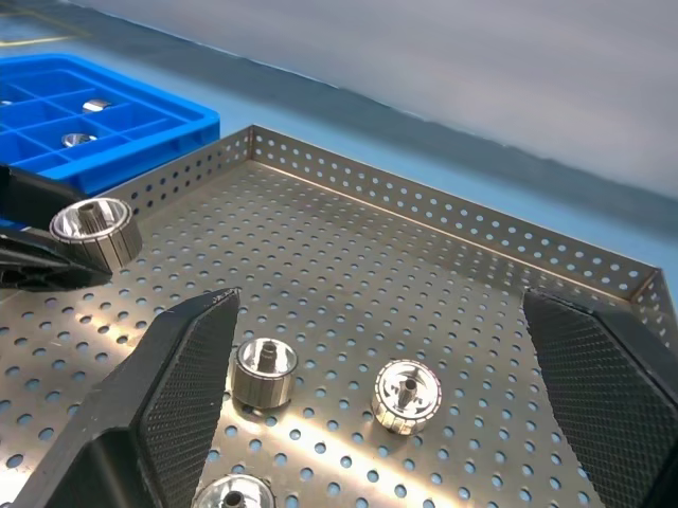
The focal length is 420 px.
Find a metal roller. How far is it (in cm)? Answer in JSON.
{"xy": [97, 228], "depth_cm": 19.9}
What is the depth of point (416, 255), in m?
0.374
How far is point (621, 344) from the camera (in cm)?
7.0
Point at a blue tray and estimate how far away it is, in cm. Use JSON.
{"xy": [43, 85], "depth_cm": 42.8}
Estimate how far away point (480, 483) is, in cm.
22.2
